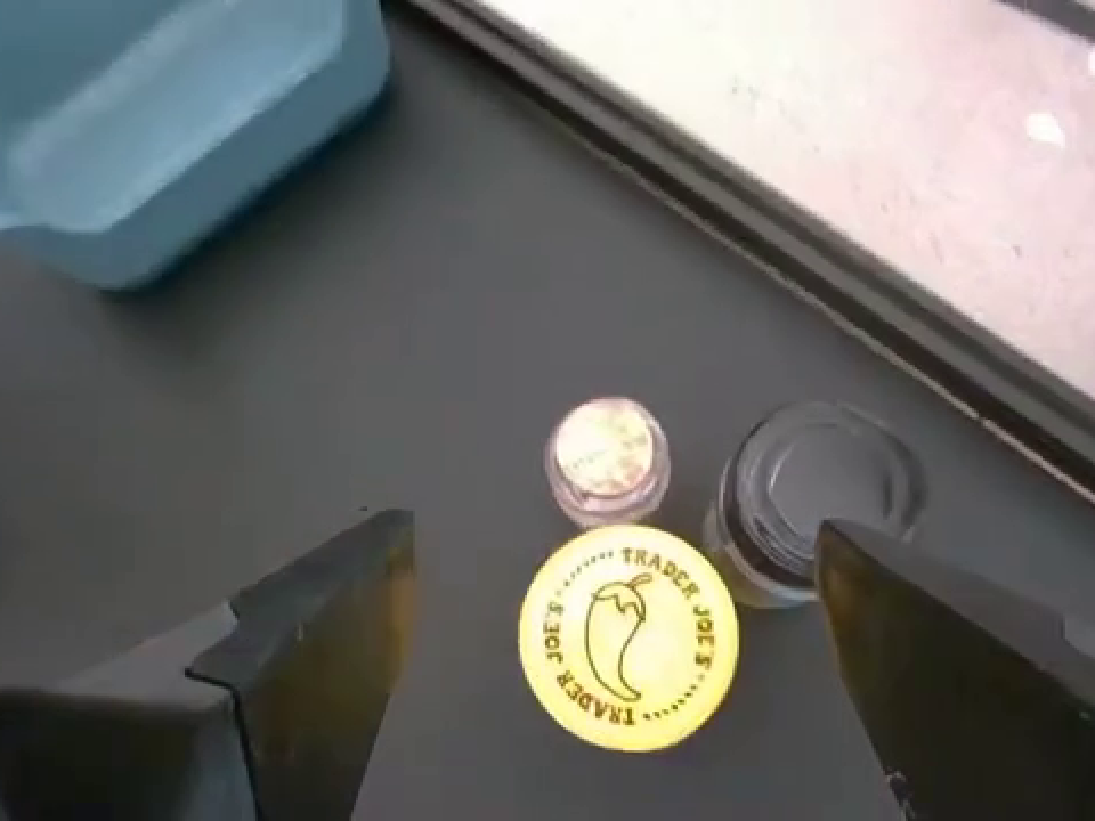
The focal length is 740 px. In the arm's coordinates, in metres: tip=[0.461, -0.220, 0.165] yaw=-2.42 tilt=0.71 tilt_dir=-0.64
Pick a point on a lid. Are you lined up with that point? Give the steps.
Lid: pixel (628, 616)
Spot straight below the gripper: (644, 581)
Offset right in the image ~ -0.004 m
Offset up in the image ~ -0.007 m
Image right, in the arm's axes = (cos(yaw), sin(yaw)) = (cos(-2.42), sin(-2.42)) = (-0.751, -0.661)
Image up, in the arm's axes = (-sin(yaw), cos(yaw)) = (0.661, -0.751)
Move = offset right * image right + offset up * image up = -0.004 * (-0.751, -0.661) + (-0.007) * (0.661, -0.751) = (-0.002, 0.008) m
Target = tip + move = (0.461, -0.220) + (-0.002, 0.008) = (0.459, -0.212) m
Distance to move = sqrt((-0.002)**2 + 0.008**2) = 0.008 m
Lined up (within 0.02 m)? 0.008 < 0.02, so yes
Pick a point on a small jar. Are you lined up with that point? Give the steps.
Small jar: pixel (607, 454)
Spot straight below the gripper: (644, 581)
Offset right in the image ~ -0.012 m
Offset up in the image ~ 0.041 m
Image right, in the arm's axes = (cos(yaw), sin(yaw)) = (cos(-2.42), sin(-2.42)) = (-0.751, -0.661)
Image up, in the arm's axes = (-sin(yaw), cos(yaw)) = (0.661, -0.751)
Move = offset right * image right + offset up * image up = -0.012 * (-0.751, -0.661) + 0.041 * (0.661, -0.751) = (0.036, -0.023) m
Target = tip + move = (0.461, -0.220) + (0.036, -0.023) = (0.497, -0.243) m
Distance to move = sqrt(0.036**2 + (-0.023)**2) = 0.043 m
Lined up (within 0.02 m)? 0.043 >= 0.02, so no
